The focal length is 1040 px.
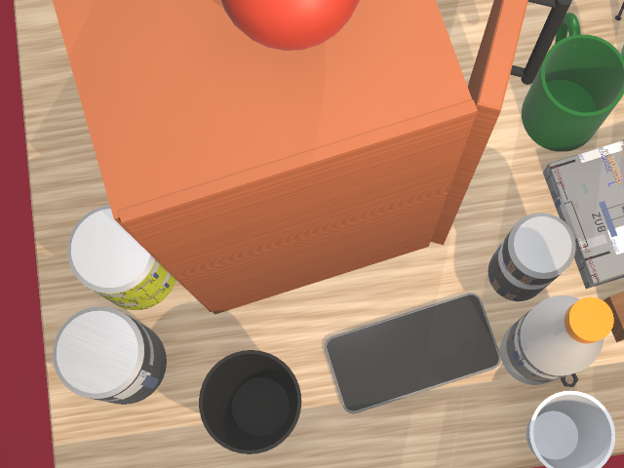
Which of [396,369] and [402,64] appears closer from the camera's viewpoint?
[402,64]

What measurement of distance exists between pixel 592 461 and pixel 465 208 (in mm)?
253

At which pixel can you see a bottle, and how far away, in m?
[556, 338], 0.753 m

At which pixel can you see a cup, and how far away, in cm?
(571, 431), 90.9 cm

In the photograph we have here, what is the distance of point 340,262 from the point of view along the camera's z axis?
891 millimetres

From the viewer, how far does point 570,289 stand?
93.8 cm

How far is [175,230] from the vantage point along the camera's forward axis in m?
0.619

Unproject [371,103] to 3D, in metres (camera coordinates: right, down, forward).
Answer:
(0.033, -0.072, 0.576)

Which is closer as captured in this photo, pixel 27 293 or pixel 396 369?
pixel 396 369

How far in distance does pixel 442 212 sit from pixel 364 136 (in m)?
0.271

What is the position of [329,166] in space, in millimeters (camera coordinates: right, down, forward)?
(10, -38, 587)

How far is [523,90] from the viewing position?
0.978 meters

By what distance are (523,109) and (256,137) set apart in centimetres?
45.5

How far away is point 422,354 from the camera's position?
0.923 metres

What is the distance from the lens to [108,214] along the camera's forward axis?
85.6 cm

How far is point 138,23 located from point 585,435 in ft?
1.751

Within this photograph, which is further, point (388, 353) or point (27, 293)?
point (27, 293)

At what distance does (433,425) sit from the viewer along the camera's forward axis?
91.8cm

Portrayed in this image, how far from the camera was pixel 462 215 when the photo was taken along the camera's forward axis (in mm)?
956
